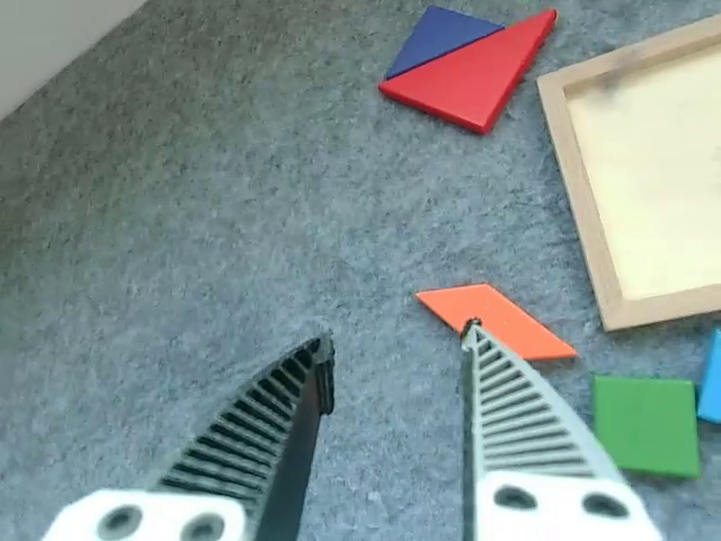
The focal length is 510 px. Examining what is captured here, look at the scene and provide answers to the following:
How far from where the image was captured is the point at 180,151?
0.339 meters

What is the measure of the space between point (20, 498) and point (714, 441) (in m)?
0.392

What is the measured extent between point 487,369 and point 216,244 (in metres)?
0.237

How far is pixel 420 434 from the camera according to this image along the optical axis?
0.238 meters

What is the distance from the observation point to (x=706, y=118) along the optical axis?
21.7 centimetres

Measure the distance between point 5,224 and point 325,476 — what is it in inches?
12.95

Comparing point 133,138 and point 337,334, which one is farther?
point 133,138

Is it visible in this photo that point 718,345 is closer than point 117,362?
Yes

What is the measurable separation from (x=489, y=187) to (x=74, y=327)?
0.929ft

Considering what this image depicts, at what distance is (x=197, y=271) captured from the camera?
0.311 metres

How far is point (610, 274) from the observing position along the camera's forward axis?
0.697 ft

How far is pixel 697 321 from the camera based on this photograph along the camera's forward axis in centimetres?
20.6

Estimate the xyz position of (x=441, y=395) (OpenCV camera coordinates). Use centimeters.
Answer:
(3.8, 5.8, 23.8)

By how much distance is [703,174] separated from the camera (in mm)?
214

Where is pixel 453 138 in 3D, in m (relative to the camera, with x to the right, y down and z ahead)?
(0.048, -0.069, 0.263)

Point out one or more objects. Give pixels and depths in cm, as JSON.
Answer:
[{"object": "tray", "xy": [575, 193], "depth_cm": 22.5}]

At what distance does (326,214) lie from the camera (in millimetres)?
283

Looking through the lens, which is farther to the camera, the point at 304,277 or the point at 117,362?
the point at 117,362
